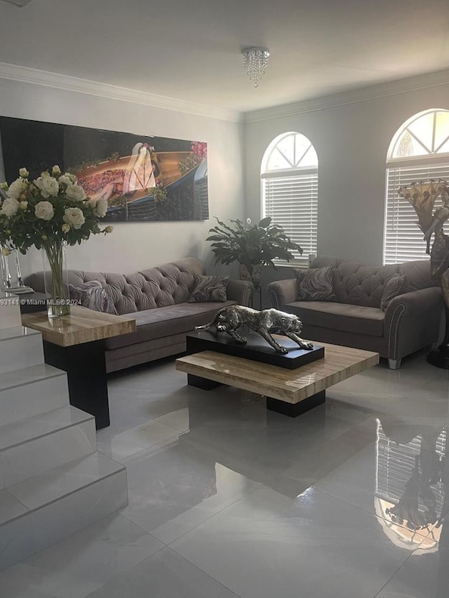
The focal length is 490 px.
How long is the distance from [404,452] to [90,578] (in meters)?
1.81

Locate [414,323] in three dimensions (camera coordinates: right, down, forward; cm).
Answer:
(167, 22, 427)

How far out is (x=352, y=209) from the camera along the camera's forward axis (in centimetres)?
541

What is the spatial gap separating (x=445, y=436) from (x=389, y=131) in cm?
328

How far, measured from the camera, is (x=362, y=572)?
1.85 meters

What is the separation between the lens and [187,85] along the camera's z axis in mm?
4771

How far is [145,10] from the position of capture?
3.02 meters

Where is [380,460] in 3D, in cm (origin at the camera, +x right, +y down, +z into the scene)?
(87, 90, 269)

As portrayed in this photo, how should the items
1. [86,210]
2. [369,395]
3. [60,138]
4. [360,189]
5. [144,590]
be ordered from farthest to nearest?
1. [360,189]
2. [60,138]
3. [369,395]
4. [86,210]
5. [144,590]

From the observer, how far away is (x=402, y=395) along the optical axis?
3651mm

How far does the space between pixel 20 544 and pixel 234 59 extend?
3.69 meters

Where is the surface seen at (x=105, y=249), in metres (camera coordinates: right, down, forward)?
(-1.23, -0.51, 5.02)

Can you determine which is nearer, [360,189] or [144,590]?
[144,590]

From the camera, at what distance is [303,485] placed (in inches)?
96.5

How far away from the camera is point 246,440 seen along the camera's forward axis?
116 inches

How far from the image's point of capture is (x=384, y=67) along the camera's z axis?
14.2ft

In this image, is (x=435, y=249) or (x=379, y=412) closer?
(x=379, y=412)

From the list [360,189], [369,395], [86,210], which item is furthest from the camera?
[360,189]

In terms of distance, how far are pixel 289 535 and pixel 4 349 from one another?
5.65 feet

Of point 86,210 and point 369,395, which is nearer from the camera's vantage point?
point 86,210

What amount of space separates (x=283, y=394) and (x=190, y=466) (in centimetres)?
67

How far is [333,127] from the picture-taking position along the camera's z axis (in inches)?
214

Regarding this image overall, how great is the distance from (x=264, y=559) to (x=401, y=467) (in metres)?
1.05
